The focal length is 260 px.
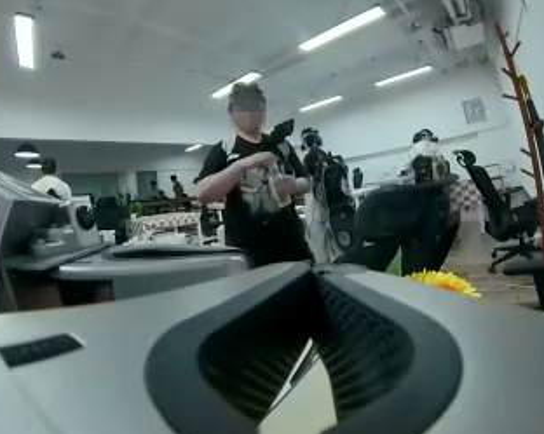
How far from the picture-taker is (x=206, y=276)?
0.14 m

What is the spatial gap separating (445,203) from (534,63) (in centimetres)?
226.0

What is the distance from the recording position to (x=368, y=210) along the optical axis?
616 mm

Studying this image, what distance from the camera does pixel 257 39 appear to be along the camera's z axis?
11.718 feet

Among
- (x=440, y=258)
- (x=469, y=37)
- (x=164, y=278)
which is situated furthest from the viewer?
(x=469, y=37)

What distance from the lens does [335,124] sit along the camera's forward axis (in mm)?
5189

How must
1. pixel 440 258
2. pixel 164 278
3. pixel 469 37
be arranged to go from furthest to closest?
pixel 469 37 → pixel 440 258 → pixel 164 278

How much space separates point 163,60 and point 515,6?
16.839 feet

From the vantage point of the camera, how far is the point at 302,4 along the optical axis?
2738 millimetres

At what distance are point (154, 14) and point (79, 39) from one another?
4.771 ft

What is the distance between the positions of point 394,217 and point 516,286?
6.184ft

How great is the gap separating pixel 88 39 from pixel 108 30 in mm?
471

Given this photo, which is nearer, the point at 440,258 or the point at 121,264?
the point at 121,264

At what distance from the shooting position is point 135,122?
14.648 feet

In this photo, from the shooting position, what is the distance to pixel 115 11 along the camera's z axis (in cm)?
266.3

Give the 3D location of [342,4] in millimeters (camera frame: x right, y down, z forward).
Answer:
(916, -2862, 2703)

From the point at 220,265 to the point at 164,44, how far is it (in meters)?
4.73

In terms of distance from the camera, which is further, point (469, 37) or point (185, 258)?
point (469, 37)

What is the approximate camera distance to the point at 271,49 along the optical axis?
386.9cm

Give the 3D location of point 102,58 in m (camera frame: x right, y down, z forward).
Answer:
(-3.163, -2.547, 3.774)

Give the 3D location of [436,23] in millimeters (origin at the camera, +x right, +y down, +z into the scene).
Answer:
(2427, -2727, 2661)

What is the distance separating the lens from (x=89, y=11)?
8.427 ft
